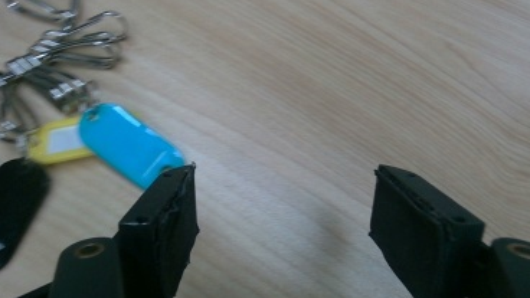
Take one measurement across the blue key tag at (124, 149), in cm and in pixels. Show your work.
True size ≈ 2.2 cm
Opposite edges: (112, 167), (144, 124)
Size in pixels = √((144 − 112)² + (167 − 124)²) = 54 px
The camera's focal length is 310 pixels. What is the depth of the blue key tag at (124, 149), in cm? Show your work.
Depth = focal length × true size / size in pixels = 310 × 2.2 / 54 = 12.6 cm
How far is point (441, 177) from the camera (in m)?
0.14
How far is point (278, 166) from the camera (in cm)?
13.7
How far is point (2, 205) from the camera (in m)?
0.12
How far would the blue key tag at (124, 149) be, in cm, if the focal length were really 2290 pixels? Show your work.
Depth = focal length × true size / size in pixels = 2290 × 2.2 / 54 = 93.3 cm
